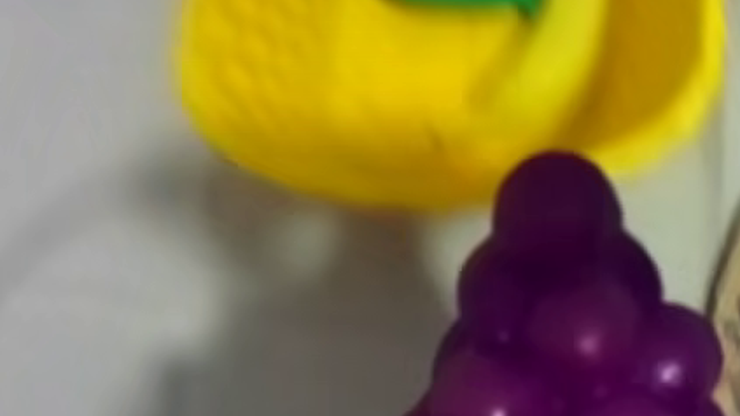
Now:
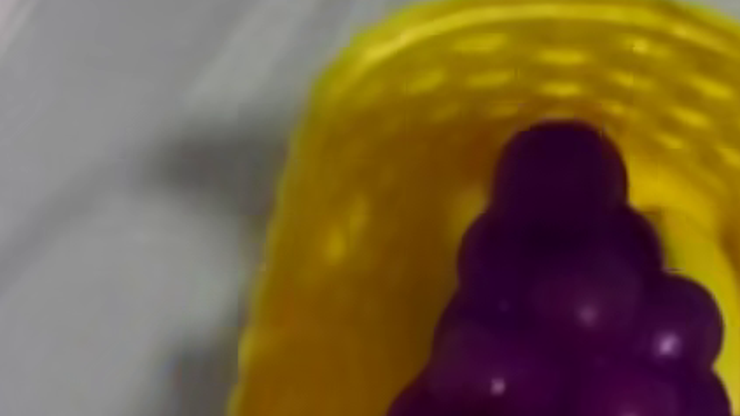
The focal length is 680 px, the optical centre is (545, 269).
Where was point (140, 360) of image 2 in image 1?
[119, 81]
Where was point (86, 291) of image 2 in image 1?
[72, 46]
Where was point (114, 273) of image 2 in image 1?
[95, 24]
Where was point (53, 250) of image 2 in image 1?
[42, 28]
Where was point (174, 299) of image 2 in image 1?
[146, 25]
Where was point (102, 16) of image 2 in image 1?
out of view
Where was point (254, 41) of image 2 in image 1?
out of view
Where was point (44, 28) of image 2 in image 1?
out of view
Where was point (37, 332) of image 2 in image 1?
[30, 96]
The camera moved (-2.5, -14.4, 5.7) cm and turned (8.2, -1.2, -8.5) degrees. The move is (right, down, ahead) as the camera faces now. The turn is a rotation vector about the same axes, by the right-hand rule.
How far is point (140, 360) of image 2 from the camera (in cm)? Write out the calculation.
Same point in image 1: (119, 81)
Lens distortion: too large to triangulate
Estimated depth ~ 29.5 cm
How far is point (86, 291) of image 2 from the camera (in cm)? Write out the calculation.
Same point in image 1: (72, 46)
Lens distortion: too large to triangulate
Estimated depth ~ 30.0 cm
